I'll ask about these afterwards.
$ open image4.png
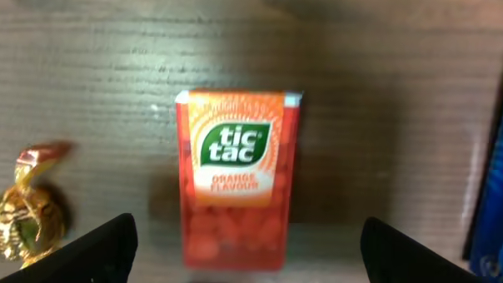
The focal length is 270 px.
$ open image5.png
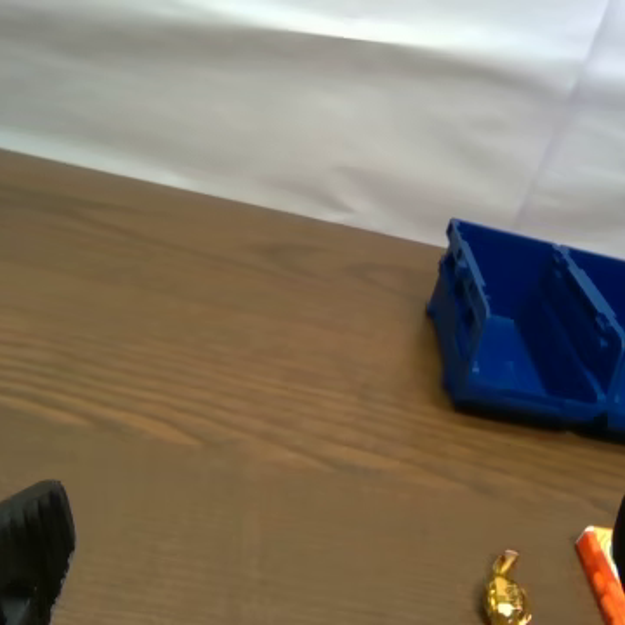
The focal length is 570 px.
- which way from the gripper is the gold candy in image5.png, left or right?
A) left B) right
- B) right
